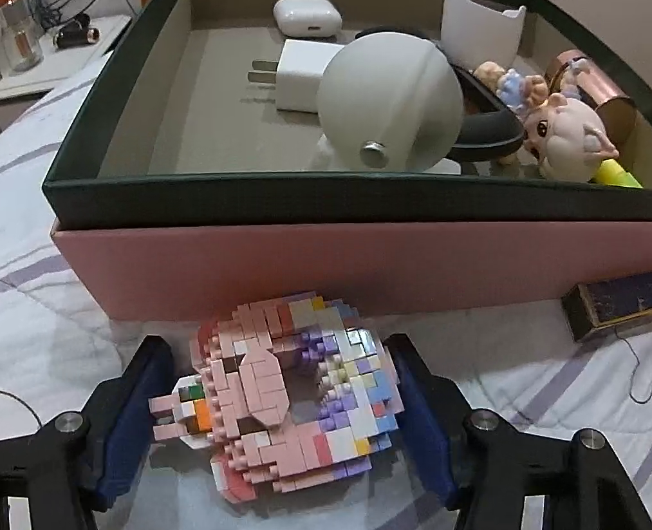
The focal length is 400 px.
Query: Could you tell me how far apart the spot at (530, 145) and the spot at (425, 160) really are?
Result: about 8.8cm
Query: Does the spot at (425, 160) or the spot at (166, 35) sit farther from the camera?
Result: the spot at (166, 35)
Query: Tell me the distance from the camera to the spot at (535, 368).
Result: about 12.4cm
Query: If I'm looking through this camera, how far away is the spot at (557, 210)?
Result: about 9.3cm
